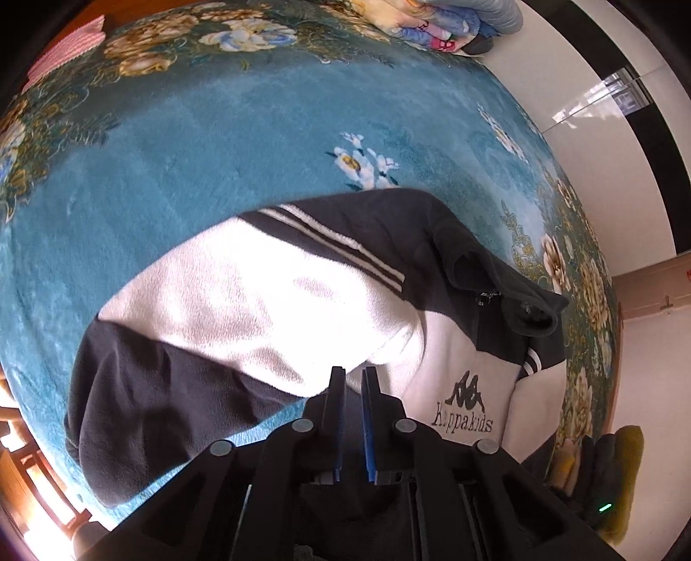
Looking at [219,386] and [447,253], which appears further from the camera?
[447,253]

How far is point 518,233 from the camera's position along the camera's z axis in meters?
0.435

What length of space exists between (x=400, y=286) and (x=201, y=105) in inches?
13.16

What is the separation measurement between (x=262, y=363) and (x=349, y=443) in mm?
101

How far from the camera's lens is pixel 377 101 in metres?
0.358

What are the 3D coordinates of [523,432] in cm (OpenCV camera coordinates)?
(24.8, 18.4, 28.5)

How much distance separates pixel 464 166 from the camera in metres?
0.408

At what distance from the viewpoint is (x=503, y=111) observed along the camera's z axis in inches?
25.66

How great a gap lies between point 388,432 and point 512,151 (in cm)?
79.5

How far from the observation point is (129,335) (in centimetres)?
14.9

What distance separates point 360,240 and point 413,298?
0.254ft

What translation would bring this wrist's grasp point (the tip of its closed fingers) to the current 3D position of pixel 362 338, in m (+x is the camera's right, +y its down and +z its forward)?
(0.011, -0.007, 0.072)

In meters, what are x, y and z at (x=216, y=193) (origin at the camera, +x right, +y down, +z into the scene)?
(-0.131, -0.108, 0.222)

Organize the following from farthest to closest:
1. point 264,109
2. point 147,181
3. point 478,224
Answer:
1. point 478,224
2. point 264,109
3. point 147,181

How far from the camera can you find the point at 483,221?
1.274 ft

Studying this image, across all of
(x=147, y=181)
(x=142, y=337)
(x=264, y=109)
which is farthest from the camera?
(x=264, y=109)

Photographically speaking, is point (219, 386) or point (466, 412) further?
point (466, 412)

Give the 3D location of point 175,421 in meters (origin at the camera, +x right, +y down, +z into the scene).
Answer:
(-0.131, 0.090, 0.155)

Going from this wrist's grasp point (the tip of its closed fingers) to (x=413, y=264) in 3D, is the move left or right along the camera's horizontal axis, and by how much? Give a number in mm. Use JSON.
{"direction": "right", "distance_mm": 69}

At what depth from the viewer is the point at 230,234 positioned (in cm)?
20.6

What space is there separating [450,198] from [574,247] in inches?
24.25

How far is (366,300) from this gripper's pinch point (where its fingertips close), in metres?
0.084

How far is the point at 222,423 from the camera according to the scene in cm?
17.0

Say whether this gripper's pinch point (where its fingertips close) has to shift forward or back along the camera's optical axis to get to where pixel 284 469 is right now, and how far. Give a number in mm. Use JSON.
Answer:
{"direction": "back", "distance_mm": 72}

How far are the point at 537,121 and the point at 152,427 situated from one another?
1.729 metres

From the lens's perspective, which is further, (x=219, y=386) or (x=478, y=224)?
(x=478, y=224)

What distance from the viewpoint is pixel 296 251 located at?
0.218m
